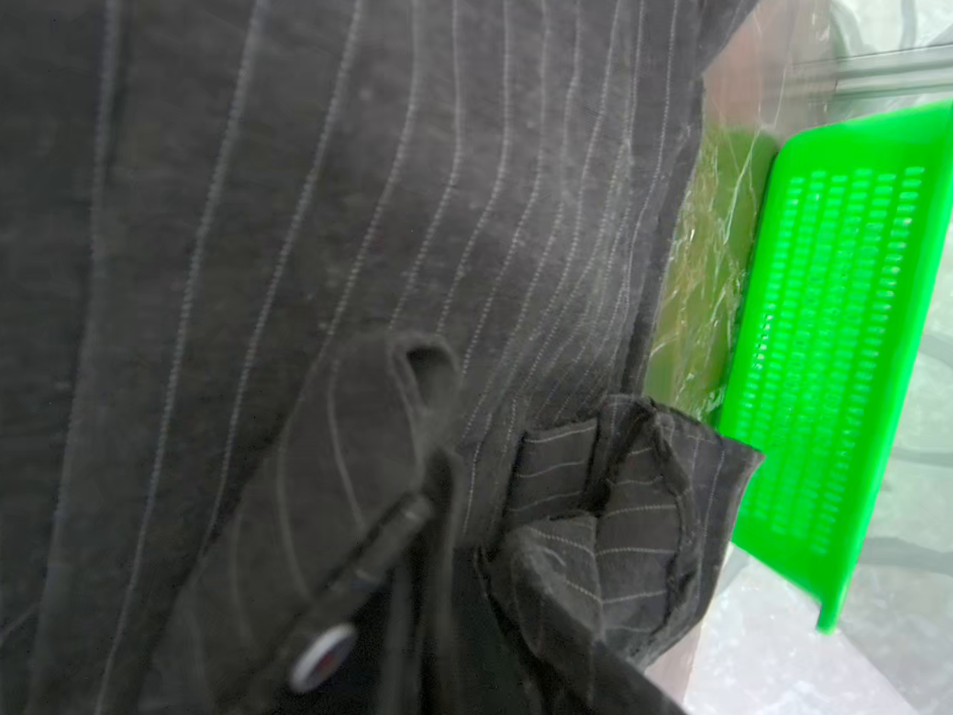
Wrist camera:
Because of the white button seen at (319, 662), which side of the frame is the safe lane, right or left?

right

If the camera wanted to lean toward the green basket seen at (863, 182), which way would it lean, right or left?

right

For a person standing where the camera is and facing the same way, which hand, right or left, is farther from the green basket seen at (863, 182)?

left

